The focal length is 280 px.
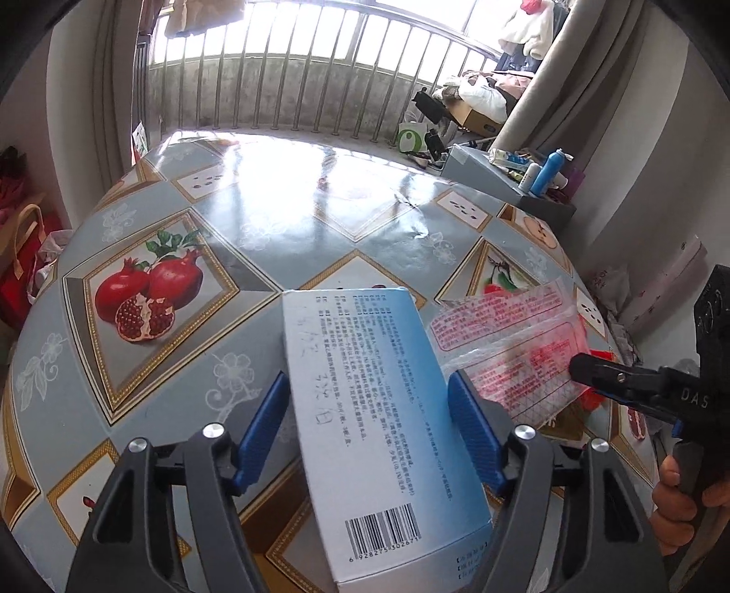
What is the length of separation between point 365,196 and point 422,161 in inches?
67.54

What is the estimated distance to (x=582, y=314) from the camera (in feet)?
0.845

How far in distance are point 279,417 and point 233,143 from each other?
371 mm

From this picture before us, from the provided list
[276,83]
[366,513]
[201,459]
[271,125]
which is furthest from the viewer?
[271,125]

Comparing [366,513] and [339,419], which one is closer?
[366,513]

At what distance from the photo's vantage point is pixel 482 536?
0.080m

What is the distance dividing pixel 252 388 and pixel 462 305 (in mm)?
158

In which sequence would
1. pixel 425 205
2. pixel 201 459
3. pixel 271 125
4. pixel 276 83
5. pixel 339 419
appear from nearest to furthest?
pixel 201 459 → pixel 339 419 → pixel 425 205 → pixel 276 83 → pixel 271 125

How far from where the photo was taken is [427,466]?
0.317ft

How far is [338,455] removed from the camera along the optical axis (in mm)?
93

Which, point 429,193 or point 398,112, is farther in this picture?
point 398,112

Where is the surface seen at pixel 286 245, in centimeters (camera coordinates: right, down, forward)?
(-5.9, -4.8, 20.2)

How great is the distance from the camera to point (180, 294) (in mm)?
153

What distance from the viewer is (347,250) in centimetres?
21.4

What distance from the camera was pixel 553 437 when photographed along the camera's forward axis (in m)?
0.150

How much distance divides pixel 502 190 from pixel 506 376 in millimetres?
813

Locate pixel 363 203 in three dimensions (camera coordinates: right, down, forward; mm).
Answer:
(-1, -105, 265)

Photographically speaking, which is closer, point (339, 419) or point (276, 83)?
point (339, 419)

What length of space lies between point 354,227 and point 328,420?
17.7 centimetres

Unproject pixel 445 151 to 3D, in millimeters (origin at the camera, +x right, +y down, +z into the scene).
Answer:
(422, -822, 1258)

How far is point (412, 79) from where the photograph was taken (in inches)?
58.18

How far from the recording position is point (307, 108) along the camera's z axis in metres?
1.583

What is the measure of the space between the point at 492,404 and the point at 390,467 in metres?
0.044
